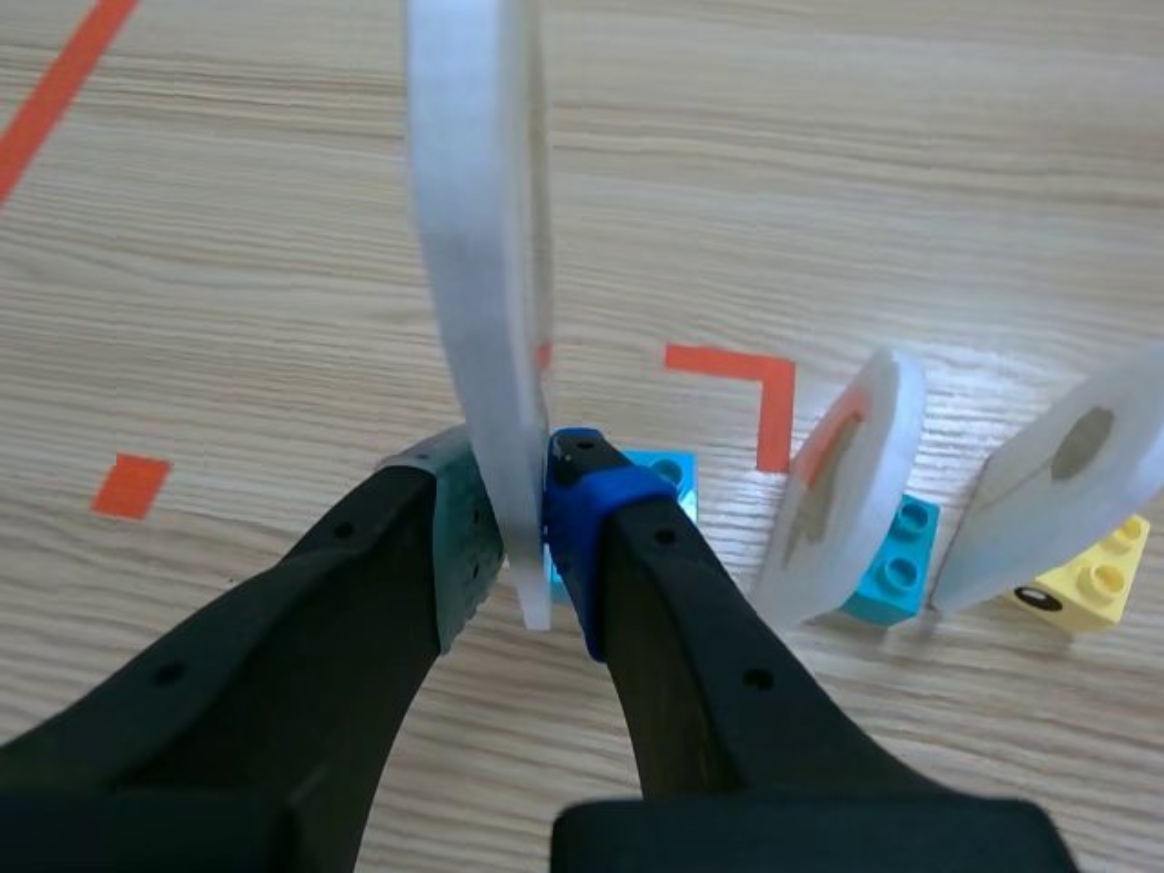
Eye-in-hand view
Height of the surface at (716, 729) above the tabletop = 141 millimeters
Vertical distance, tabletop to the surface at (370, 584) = 121 millimeters
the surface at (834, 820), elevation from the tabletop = 149 millimeters
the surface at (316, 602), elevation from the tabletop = 131 millimeters
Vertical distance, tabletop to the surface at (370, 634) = 118 millimeters
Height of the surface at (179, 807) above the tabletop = 151 millimeters
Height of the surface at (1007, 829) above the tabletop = 149 millimeters
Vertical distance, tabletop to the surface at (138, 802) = 151 millimeters
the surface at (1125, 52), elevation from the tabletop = 0 millimeters
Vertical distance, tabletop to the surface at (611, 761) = 0 millimeters
